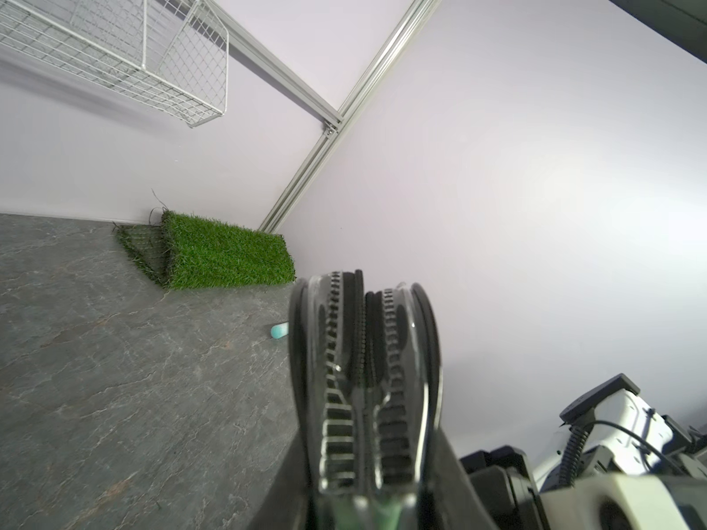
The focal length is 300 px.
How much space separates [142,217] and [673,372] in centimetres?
107.5

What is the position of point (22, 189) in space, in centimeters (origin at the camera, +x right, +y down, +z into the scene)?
(-49.0, -10.6, 45.3)

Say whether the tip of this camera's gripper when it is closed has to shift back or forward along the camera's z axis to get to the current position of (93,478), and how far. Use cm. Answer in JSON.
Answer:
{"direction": "forward", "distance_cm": 21.7}

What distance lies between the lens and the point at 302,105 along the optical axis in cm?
71.4

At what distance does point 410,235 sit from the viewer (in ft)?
2.474

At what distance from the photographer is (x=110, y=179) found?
530 millimetres

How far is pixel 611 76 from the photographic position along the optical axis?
58.2 cm

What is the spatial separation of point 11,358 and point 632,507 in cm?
52.4

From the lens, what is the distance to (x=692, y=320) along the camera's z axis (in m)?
0.536

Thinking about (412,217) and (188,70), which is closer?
(188,70)

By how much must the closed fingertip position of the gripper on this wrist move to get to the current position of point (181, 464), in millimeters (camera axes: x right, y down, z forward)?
(-211, 178, 275)

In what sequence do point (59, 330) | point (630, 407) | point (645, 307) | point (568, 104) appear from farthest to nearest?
point (568, 104), point (645, 307), point (59, 330), point (630, 407)

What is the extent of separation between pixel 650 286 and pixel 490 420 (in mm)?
411

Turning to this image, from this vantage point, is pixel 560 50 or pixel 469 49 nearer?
pixel 560 50

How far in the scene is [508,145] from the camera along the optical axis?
26.02 inches

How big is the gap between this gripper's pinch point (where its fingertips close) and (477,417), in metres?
0.721

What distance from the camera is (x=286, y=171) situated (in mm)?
836

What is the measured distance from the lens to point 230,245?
0.702m

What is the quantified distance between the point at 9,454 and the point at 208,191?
0.516 metres

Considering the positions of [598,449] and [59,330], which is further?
[59,330]

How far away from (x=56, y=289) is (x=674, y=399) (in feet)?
3.420

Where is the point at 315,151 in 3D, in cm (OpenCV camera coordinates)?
(-10.5, -30.1, 84.4)

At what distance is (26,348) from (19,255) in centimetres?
14.7

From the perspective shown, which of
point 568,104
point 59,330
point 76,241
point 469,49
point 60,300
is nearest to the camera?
point 59,330

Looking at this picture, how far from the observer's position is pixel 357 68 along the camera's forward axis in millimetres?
749

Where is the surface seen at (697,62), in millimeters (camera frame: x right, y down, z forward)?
(634, -350, 526)

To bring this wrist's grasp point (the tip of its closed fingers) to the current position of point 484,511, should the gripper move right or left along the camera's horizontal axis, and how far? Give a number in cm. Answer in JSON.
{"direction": "right", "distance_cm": 2.1}
